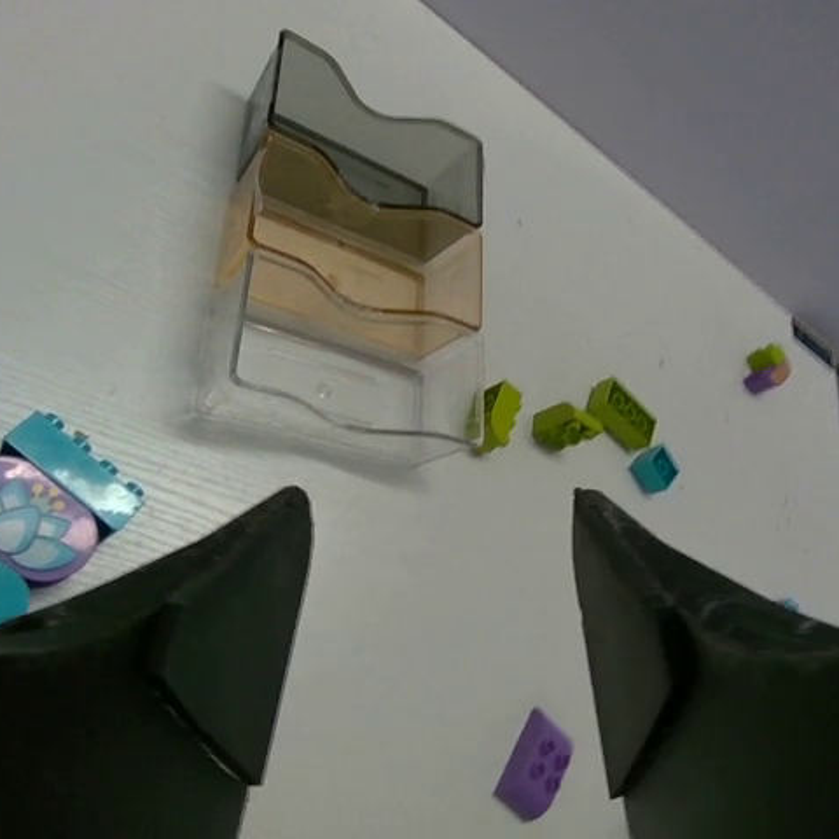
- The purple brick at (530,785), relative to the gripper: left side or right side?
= right
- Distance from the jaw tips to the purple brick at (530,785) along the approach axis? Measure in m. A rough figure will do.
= 0.02
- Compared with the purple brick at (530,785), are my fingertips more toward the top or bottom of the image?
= top
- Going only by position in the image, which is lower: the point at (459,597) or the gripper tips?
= the point at (459,597)
